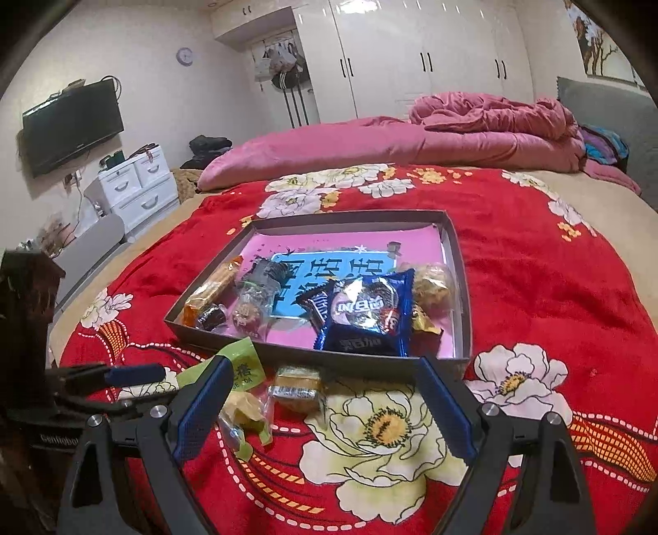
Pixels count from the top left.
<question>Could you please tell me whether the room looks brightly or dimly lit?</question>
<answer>The room looks brightly lit.</answer>
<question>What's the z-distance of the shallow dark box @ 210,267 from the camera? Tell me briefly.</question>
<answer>Depth: 31.9 centimeters.</answer>
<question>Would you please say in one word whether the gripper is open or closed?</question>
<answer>Open</answer>
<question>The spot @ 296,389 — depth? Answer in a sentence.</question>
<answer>The camera is 17.0 centimeters from the spot @ 296,389.</answer>
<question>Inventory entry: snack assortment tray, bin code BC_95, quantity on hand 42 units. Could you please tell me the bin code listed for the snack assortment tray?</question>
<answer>The bin code listed for the snack assortment tray is BC_95.</answer>
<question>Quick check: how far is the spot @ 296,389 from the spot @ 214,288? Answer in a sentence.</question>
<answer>I'd say 16.3 centimeters.</answer>
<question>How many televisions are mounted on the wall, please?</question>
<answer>One television</answer>
